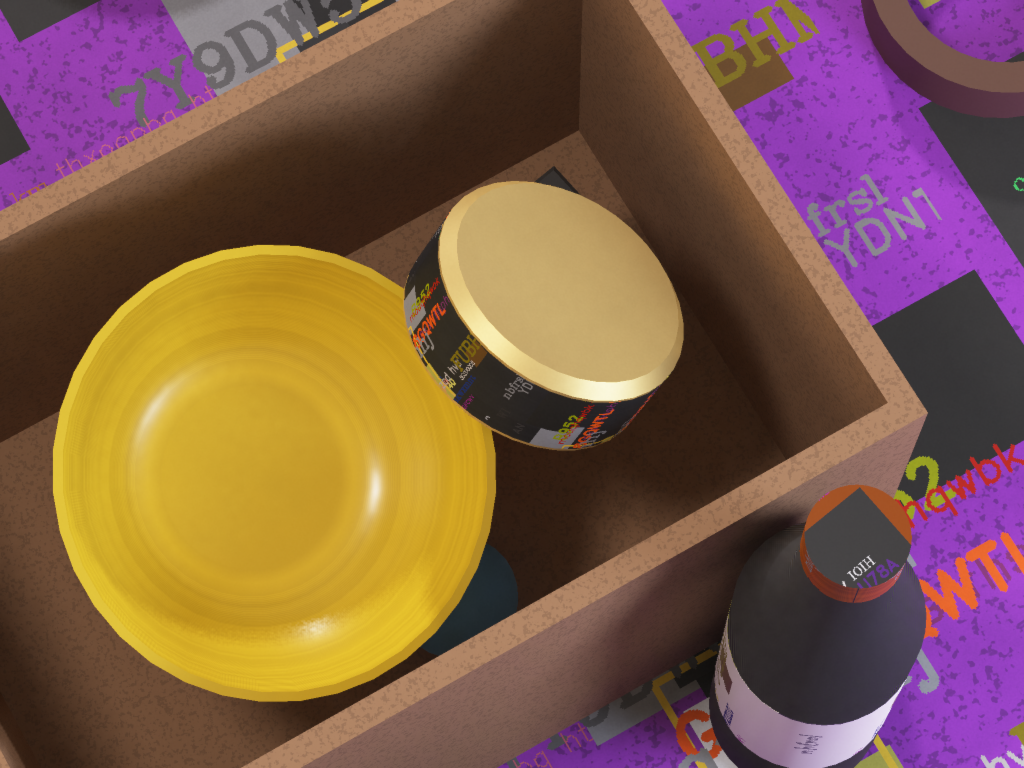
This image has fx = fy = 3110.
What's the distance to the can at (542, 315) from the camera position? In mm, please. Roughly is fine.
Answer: ~948 mm
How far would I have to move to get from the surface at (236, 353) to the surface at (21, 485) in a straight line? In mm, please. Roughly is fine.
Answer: ~156 mm
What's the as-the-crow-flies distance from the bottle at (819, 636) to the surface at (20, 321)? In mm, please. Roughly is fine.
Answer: ~292 mm
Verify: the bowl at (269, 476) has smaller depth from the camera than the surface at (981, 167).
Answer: Yes
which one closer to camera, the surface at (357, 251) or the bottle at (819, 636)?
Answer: The bottle at (819, 636)
